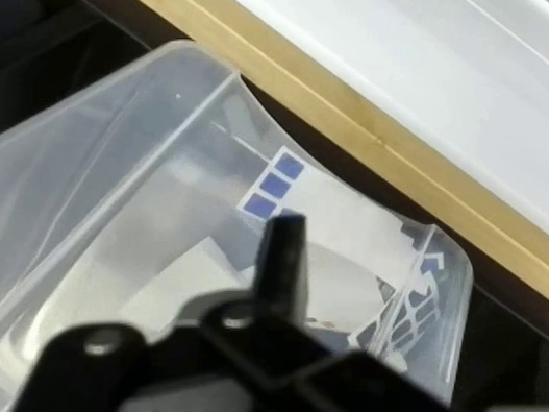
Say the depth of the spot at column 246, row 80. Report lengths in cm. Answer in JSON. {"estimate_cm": 49}
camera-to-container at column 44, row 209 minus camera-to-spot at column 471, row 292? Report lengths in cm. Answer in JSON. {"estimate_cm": -14}
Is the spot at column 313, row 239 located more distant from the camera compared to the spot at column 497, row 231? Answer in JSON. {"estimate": false}
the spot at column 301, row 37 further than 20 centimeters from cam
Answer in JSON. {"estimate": true}
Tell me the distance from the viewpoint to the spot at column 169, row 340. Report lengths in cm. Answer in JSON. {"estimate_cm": 12}
